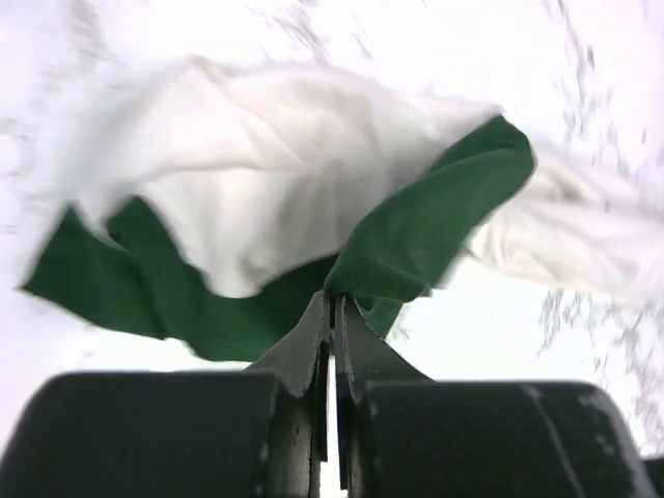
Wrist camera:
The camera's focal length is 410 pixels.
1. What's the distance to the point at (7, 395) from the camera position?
26.7 cm
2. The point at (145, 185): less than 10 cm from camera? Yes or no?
no
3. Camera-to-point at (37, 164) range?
27.5 cm
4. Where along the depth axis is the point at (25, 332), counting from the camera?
27.0 cm
